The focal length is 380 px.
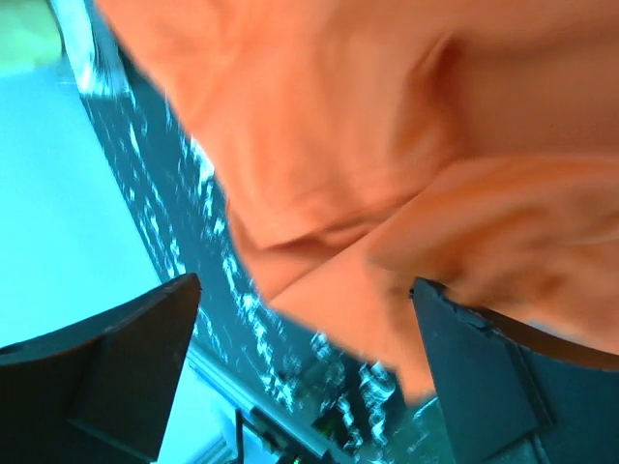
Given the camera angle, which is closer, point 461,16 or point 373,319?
point 461,16

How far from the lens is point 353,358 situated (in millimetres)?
272

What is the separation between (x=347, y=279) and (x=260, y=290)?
7.5 centimetres

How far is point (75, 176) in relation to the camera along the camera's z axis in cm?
46.2

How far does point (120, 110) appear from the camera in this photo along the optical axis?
363 mm

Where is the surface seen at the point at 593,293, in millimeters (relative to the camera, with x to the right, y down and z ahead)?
(102, 21, 134)

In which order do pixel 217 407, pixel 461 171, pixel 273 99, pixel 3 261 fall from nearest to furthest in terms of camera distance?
pixel 461 171, pixel 273 99, pixel 3 261, pixel 217 407

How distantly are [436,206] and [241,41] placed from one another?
11.6cm

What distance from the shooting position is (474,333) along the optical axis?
9.7 cm

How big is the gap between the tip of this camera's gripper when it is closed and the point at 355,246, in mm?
45

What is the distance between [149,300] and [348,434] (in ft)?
0.94

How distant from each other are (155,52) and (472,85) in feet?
0.55

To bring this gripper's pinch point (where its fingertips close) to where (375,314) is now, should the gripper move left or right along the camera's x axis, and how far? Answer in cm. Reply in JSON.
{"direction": "right", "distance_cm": 3.4}

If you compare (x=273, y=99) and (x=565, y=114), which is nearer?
(x=565, y=114)

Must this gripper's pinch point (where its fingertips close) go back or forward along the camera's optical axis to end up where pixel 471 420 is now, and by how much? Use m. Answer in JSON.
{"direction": "back", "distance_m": 0.058}

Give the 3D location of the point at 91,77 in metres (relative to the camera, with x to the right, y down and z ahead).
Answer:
(-0.186, -0.134, 0.316)

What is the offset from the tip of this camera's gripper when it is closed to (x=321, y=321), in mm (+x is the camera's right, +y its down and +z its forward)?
(8, 30, 69)

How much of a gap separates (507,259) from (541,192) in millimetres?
30

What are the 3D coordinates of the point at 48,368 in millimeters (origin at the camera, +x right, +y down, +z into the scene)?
(-44, 23, 63)

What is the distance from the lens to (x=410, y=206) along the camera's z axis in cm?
14.7

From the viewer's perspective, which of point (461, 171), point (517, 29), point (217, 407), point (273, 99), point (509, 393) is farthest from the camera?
point (217, 407)

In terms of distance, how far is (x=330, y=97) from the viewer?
0.502 ft

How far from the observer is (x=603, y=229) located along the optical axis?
12.2 cm

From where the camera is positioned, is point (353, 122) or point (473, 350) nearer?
point (473, 350)

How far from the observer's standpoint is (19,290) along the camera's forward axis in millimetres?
449

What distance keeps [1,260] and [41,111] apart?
17.8 cm

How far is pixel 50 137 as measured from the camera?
0.44 meters
